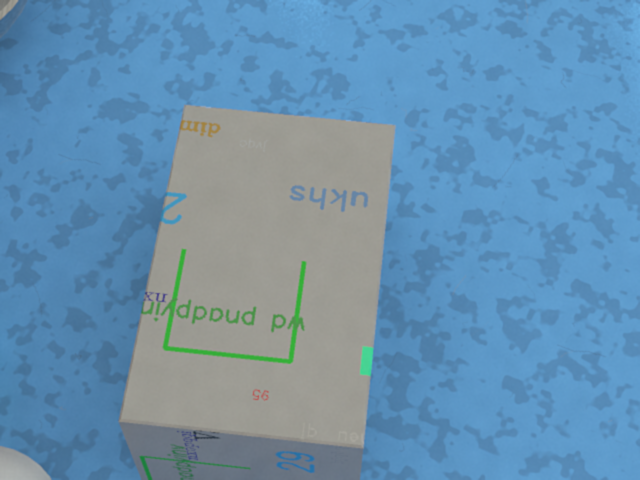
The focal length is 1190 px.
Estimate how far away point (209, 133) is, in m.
0.446
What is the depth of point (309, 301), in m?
0.412
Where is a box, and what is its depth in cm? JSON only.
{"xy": [261, 300], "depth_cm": 41.2}
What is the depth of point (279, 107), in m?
0.530
